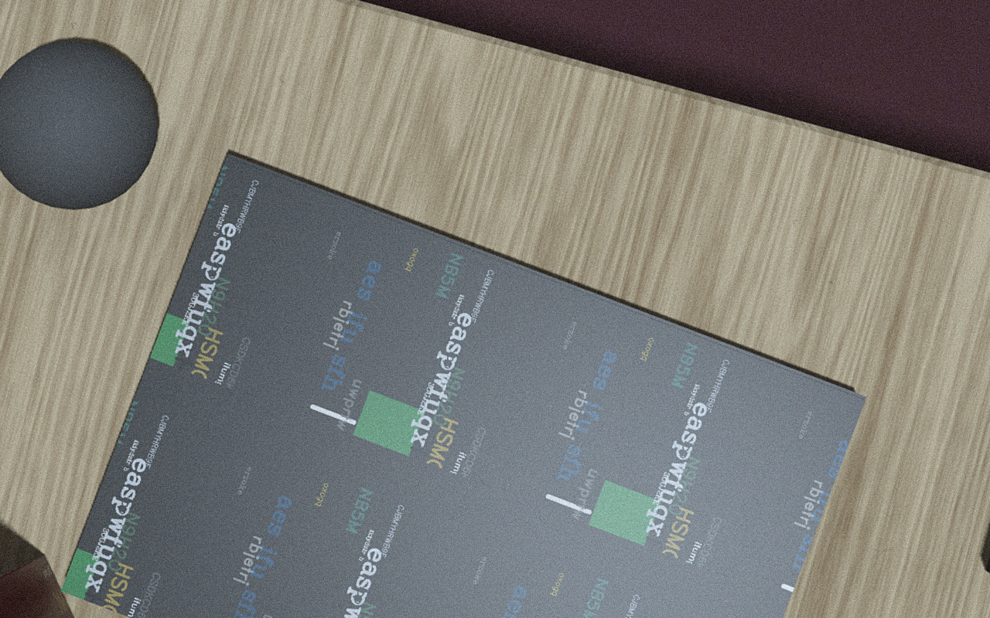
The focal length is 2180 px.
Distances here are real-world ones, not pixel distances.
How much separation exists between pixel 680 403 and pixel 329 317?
0.09 m

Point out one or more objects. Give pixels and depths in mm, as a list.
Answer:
- book (442, 438): 560 mm

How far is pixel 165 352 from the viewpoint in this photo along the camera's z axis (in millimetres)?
560

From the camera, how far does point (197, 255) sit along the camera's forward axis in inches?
22.04

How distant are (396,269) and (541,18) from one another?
3.126ft

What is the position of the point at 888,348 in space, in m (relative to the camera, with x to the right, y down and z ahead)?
(0.104, 0.010, 0.576)

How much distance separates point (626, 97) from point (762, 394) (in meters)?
0.09

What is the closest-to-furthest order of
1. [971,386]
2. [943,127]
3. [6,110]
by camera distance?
[6,110] < [971,386] < [943,127]

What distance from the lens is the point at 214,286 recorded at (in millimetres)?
560

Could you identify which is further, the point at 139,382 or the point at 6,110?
the point at 139,382

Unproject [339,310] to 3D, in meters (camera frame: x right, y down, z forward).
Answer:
(-0.040, 0.000, 0.560)

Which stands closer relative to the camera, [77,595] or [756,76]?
[77,595]

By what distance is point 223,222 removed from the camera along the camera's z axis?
56.0cm

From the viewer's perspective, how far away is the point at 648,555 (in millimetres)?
560

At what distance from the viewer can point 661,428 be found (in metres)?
0.56

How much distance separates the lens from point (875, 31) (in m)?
1.49

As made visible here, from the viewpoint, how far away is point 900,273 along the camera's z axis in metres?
0.58

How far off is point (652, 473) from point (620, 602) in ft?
0.11
